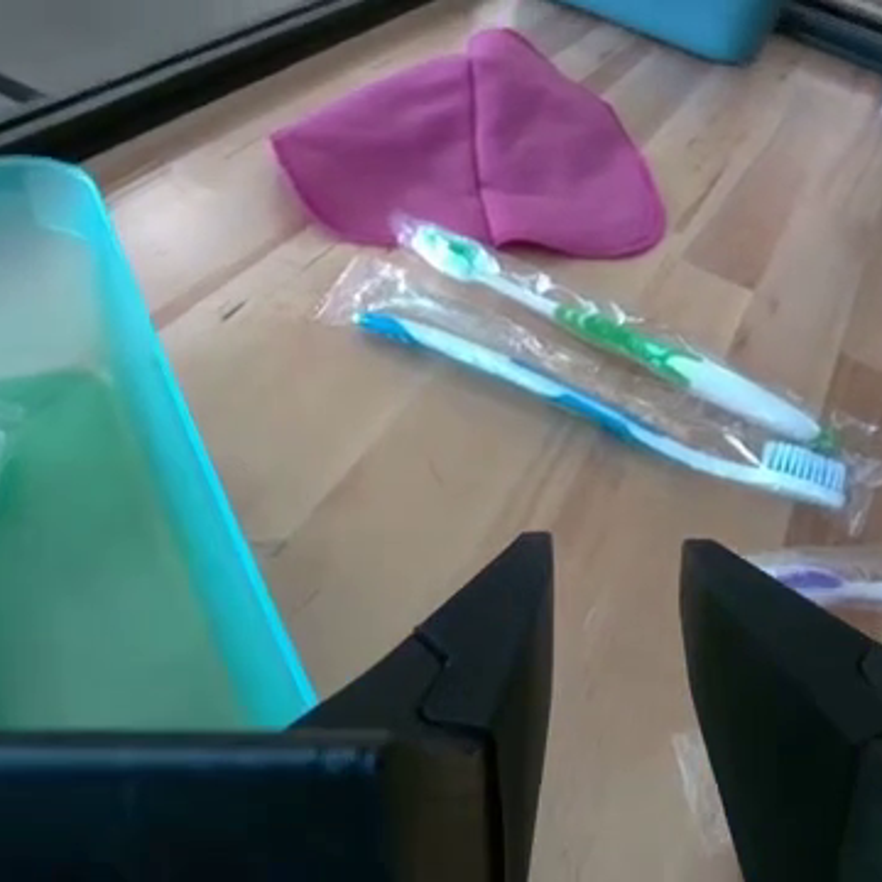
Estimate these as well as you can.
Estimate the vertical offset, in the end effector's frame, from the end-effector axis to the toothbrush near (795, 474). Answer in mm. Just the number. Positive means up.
-48
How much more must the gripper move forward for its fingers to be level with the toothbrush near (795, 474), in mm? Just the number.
162
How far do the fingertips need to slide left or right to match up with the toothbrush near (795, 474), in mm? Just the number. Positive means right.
+76
